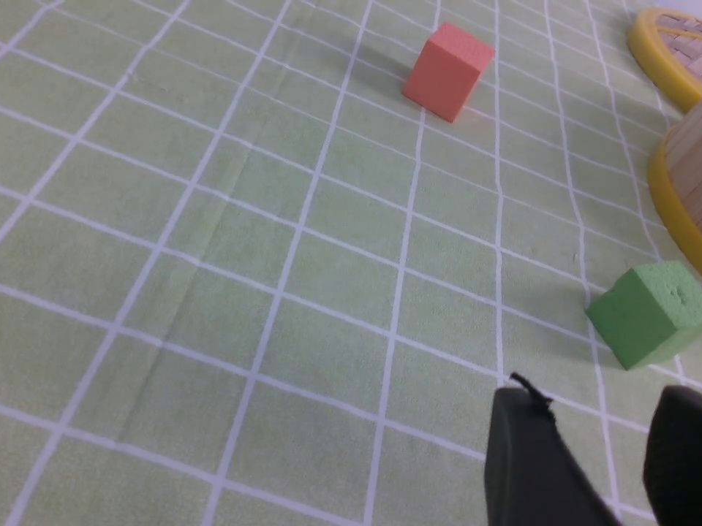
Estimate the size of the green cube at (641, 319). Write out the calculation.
Physical size ≈ 5.0 cm
Endpoints: (607, 345), (696, 280)
Size in the image = √((696 - 607)² + (345 - 280)²) = 110 px
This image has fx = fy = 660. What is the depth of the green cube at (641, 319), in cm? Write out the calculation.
Depth = focal length × physical size / size in the image = 660 × 5.0 / 110 = 30.0 cm
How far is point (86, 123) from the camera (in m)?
0.297
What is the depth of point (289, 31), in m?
0.412
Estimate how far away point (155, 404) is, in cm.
22.3
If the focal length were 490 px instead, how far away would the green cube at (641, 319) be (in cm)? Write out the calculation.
Depth = focal length × physical size / size in the image = 490 × 5.0 / 110 = 22.3 cm
